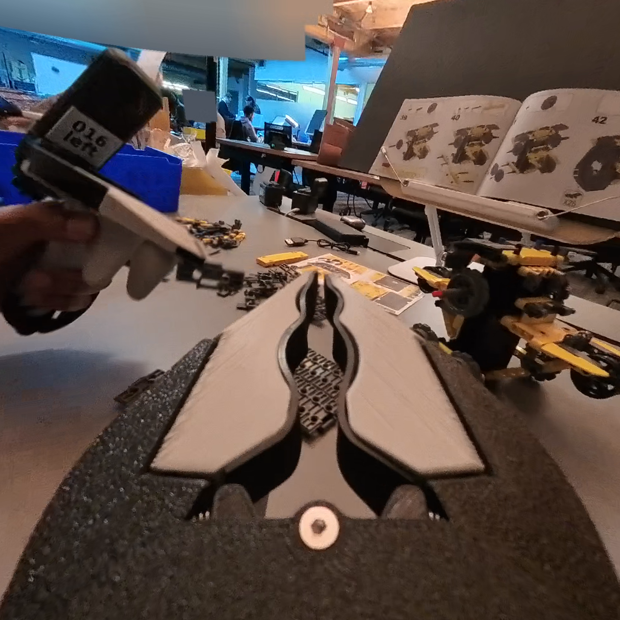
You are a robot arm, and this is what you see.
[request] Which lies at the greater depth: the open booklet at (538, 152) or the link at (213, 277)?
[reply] The open booklet is more distant.
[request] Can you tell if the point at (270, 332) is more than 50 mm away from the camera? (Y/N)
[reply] Y
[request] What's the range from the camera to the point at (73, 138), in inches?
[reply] Roughly 10.3 in.
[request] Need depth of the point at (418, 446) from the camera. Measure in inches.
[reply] About 2.6 in.
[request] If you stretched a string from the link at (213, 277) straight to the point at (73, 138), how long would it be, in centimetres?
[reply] Approximately 16.7 cm.
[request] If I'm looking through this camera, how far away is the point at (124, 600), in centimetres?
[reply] It's 4.6 cm away.
